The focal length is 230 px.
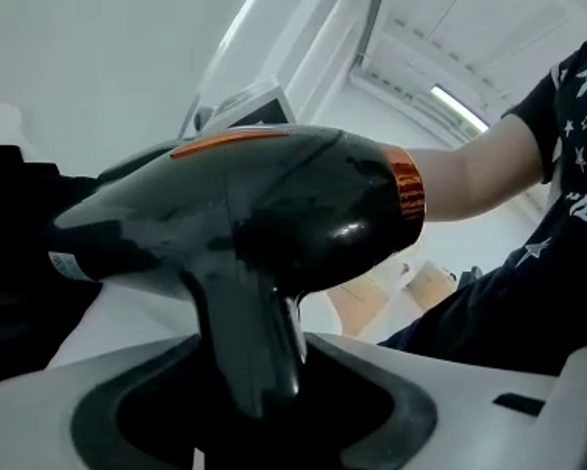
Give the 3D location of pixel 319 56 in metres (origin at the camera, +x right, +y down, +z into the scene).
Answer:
(0.254, -1.418, 1.625)

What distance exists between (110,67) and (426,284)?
3770 millimetres

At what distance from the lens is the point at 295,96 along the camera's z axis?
1.726m

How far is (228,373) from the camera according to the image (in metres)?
0.076

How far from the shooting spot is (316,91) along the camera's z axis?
235.0 cm

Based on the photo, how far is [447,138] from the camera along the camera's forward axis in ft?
10.458

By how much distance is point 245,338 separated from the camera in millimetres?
80

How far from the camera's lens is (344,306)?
72.19 inches

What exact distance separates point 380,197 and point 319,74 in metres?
2.037

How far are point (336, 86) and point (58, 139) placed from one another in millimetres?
3226

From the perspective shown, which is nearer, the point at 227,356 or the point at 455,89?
the point at 227,356

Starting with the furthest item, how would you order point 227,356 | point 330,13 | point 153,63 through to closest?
point 330,13
point 153,63
point 227,356

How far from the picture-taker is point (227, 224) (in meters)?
0.084

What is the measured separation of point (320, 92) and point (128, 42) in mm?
2357

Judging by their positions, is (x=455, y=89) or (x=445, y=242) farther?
(x=445, y=242)

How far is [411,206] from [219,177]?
84 millimetres

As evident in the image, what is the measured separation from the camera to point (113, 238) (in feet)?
0.279

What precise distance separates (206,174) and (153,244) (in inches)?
1.44

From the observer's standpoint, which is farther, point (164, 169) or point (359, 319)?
point (359, 319)

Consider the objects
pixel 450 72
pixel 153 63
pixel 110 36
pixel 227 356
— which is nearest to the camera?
pixel 227 356

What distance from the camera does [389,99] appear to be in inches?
128.06

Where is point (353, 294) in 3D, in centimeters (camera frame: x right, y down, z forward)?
(46.6, 45.5, 180.8)

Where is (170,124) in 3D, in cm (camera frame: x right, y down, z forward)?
(-49.6, -46.2, 82.8)
